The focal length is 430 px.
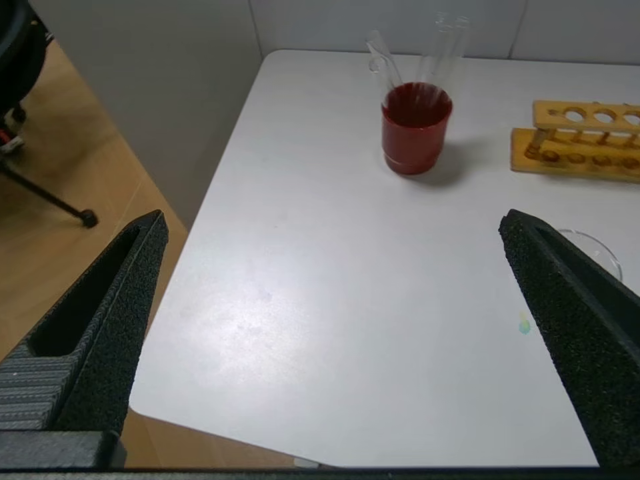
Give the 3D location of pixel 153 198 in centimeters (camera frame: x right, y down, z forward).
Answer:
(-63.4, -15.9, 160.8)

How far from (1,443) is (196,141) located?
1016 millimetres

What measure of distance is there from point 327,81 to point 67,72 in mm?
2041

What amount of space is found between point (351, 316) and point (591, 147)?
37.3cm

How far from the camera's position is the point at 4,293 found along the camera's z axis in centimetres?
145.5

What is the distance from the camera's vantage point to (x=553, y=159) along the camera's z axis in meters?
0.551

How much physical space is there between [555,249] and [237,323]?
0.422 m

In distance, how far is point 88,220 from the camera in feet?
5.051

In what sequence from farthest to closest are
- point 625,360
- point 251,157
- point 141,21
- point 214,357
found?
1. point 141,21
2. point 251,157
3. point 214,357
4. point 625,360

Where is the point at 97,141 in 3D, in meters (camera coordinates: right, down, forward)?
(-0.968, -0.426, 1.812)

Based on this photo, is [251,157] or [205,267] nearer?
[205,267]

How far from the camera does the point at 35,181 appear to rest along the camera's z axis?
1735mm

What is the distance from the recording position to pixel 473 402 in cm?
42.5

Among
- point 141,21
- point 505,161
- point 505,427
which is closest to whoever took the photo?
point 505,427

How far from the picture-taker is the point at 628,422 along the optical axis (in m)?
0.077

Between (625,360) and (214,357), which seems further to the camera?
(214,357)

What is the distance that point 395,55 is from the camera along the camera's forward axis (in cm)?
69.9

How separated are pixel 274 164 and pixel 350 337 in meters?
0.271

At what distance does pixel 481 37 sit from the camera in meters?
0.647

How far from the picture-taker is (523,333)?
1.491 ft

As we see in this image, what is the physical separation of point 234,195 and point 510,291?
362mm

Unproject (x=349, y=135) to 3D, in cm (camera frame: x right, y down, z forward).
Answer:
(4.2, -15.1, 62.2)

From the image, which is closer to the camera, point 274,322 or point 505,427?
point 505,427
